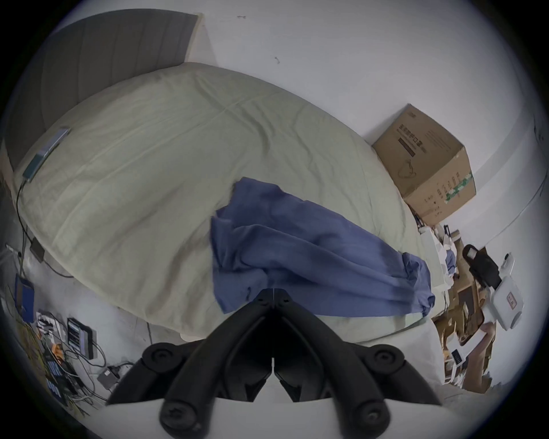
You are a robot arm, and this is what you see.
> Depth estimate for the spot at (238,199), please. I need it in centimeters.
That's 22.5 centimeters.
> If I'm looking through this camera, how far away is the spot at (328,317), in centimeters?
19.5 centimeters from the camera.
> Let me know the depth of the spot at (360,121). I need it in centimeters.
95.4 centimeters, roughly.
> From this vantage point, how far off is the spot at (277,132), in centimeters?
The spot at (277,132) sits about 39.7 centimeters away.
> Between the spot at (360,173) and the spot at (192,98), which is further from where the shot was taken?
The spot at (360,173) is deeper.
